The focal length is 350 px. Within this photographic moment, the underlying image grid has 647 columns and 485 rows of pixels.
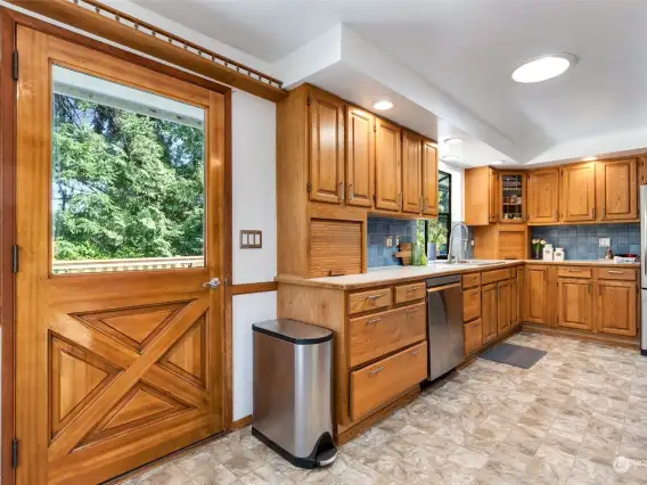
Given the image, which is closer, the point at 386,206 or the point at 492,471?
the point at 492,471

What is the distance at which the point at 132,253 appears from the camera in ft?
6.41

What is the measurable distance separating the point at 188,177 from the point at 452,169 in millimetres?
3748

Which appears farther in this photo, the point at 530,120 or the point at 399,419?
the point at 530,120

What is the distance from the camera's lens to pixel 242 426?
2.32 m

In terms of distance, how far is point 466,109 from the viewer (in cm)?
329

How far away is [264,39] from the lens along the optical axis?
7.34 ft

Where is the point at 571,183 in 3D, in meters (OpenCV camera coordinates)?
(3.24, -0.77, 4.52)

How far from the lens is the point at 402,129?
10.4ft

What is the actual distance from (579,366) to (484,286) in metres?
1.11

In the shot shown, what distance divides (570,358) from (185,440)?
3.64 meters

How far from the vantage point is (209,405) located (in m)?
2.19

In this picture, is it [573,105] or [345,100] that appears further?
[573,105]

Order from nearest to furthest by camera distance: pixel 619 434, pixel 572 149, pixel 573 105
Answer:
pixel 619 434 → pixel 573 105 → pixel 572 149

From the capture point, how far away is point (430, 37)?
218 cm

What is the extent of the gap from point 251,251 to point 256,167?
1.89 feet

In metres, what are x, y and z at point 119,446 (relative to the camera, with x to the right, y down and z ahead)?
(-1.05, 1.05, 1.84)

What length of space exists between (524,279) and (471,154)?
1.85 m

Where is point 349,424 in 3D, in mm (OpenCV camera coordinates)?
(158, 1105, 2139)

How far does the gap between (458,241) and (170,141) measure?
12.9 ft

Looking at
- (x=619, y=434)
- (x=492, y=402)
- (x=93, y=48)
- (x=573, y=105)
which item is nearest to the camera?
(x=93, y=48)

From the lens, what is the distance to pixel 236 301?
2.31 metres

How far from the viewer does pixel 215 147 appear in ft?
7.32
